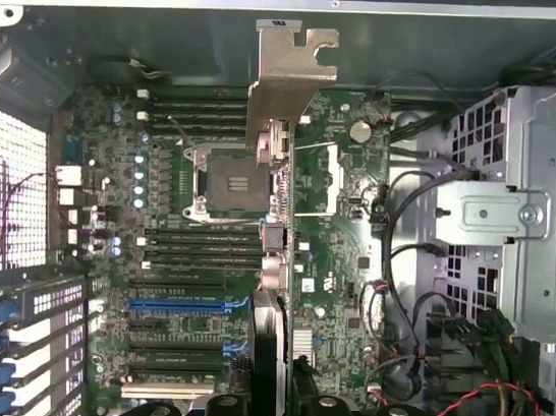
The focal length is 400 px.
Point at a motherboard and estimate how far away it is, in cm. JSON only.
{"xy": [186, 226], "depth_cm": 38.0}
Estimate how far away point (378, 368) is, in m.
0.379
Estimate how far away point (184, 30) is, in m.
0.261
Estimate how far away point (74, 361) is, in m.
0.361
